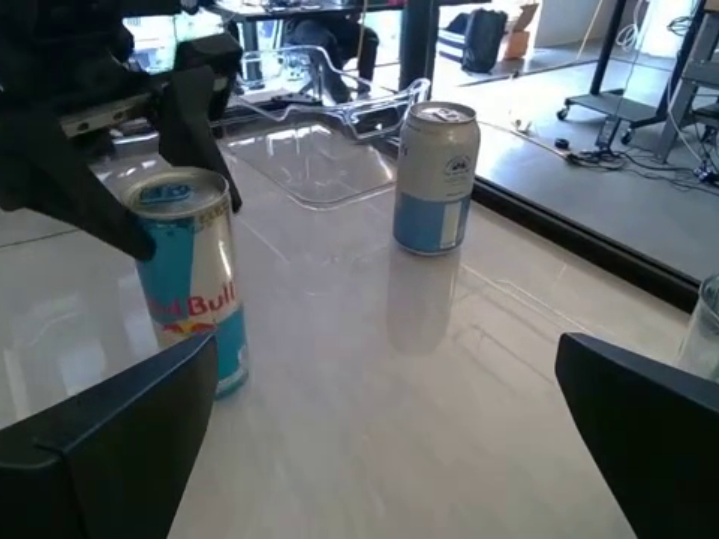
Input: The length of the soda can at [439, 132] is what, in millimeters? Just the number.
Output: 129
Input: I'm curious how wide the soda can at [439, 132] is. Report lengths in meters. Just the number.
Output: 0.063
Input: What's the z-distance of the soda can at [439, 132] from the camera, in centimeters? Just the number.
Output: 38.1
